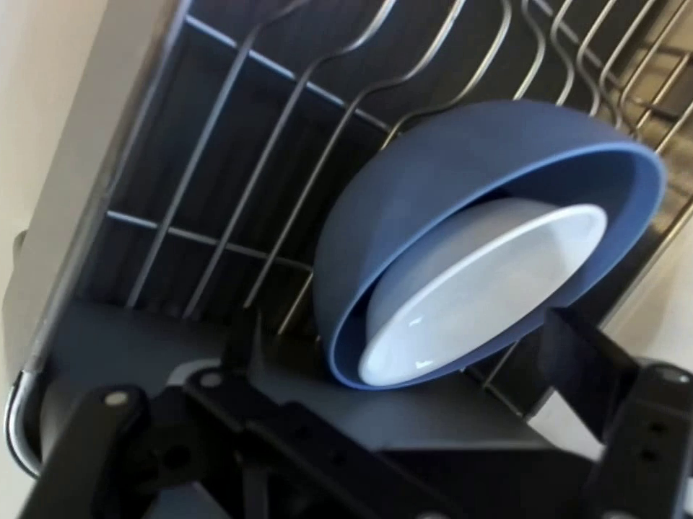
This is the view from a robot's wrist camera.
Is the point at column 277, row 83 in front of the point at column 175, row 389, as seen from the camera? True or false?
false
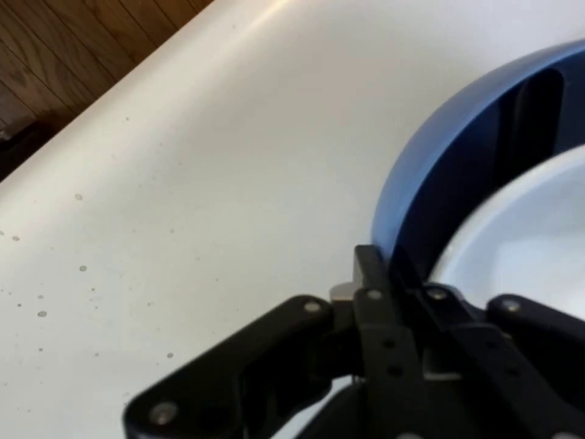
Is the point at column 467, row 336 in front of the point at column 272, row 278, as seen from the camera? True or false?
true
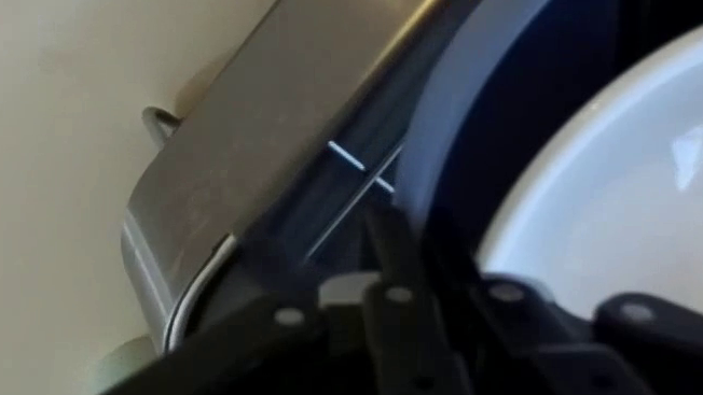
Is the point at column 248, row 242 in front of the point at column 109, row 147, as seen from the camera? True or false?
true
